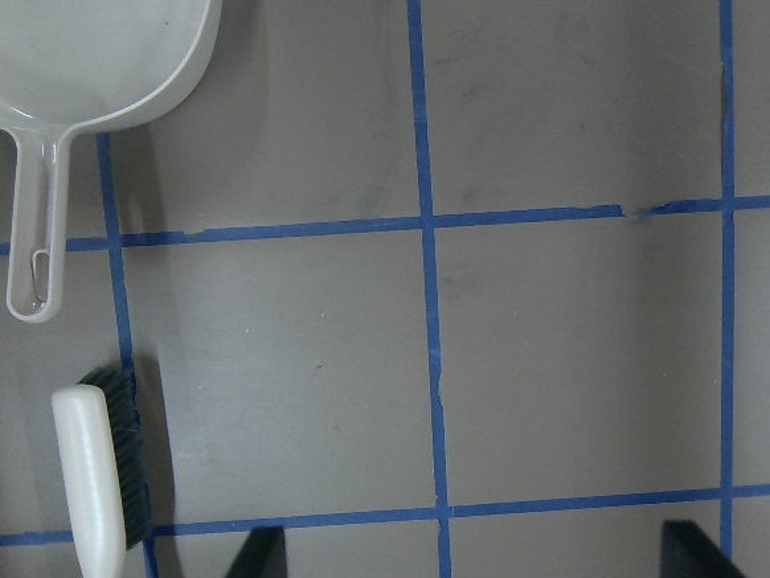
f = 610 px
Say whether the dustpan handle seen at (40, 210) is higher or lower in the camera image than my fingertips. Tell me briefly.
The dustpan handle seen at (40, 210) is higher in the camera image.

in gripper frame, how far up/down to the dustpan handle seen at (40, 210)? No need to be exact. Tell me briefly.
It's 10 cm up in the gripper's frame.

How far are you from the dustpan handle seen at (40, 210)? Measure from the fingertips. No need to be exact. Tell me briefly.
Distance is 37 cm.

